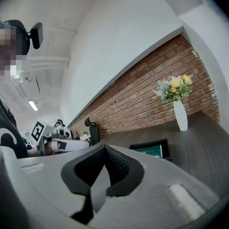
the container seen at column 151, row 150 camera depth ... 29.7 centimeters.
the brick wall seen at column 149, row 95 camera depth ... 63.9 centimeters.
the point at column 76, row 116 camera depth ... 171.7 centimeters.
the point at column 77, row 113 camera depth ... 161.3 centimeters.
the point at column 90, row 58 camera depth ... 78.7 centimeters.
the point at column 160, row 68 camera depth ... 49.4 centimeters.
